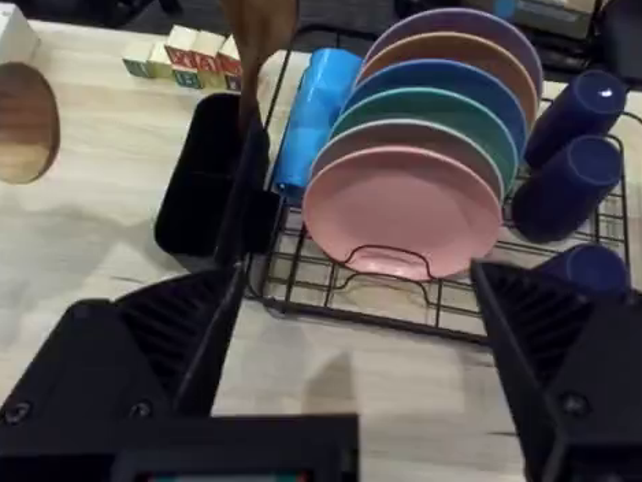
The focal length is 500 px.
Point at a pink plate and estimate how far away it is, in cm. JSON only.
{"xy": [403, 207], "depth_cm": 45.2}
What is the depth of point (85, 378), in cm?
11.7
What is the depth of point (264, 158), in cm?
49.3
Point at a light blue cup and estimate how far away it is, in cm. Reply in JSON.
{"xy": [312, 112], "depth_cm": 48.9}
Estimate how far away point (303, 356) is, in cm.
48.1
